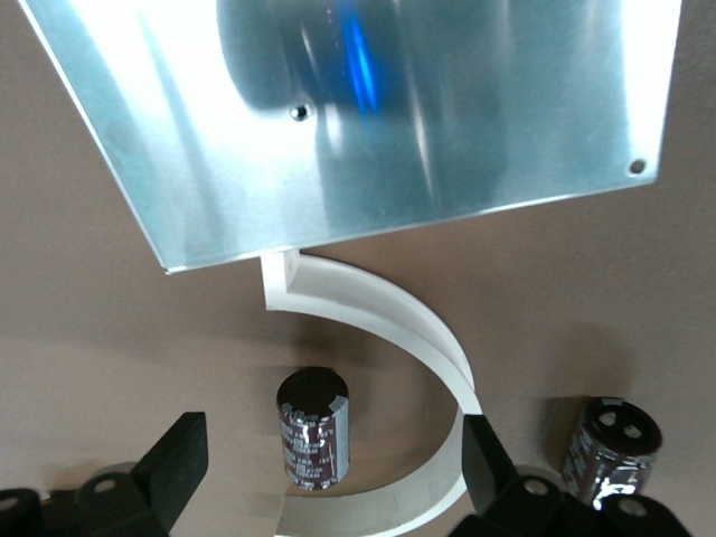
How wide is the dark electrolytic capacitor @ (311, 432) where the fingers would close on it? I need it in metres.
0.028 m.
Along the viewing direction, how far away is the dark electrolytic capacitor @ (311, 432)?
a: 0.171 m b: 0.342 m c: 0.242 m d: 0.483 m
a
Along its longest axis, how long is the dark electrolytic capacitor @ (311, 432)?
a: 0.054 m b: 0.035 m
a
